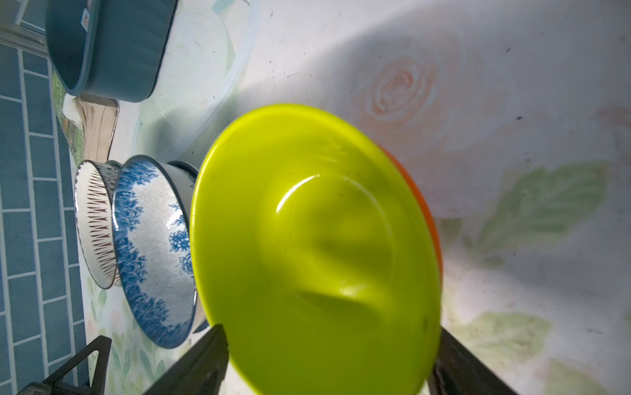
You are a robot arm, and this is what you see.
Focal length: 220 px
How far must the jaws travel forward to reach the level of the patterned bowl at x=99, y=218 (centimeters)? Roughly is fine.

About 15 cm, forward only.

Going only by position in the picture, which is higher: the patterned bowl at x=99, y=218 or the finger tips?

In the picture, the patterned bowl at x=99, y=218 appears higher than the finger tips.

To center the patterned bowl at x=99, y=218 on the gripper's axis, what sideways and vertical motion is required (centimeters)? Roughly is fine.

Go 25 cm to the left and 4 cm down.

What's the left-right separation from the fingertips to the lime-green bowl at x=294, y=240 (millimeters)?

Just about 15 mm to the left.

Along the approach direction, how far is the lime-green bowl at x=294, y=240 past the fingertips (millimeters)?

The lime-green bowl at x=294, y=240: 43 mm.

